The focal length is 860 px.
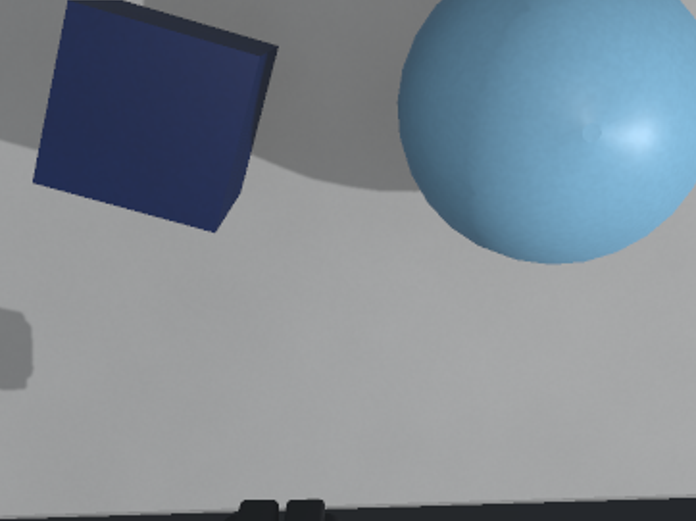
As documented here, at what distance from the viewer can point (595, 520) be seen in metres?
0.69

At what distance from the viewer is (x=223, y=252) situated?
5.79 inches

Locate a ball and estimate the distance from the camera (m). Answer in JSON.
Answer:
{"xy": [558, 104], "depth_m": 0.097}

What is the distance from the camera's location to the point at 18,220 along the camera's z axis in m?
0.15

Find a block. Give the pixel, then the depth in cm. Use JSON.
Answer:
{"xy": [152, 112], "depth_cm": 11.5}

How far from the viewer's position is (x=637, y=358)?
0.15 meters

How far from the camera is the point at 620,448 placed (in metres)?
0.16

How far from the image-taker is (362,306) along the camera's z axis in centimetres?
14.9

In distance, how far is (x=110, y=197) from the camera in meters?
0.12

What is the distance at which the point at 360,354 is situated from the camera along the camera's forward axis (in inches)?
5.99
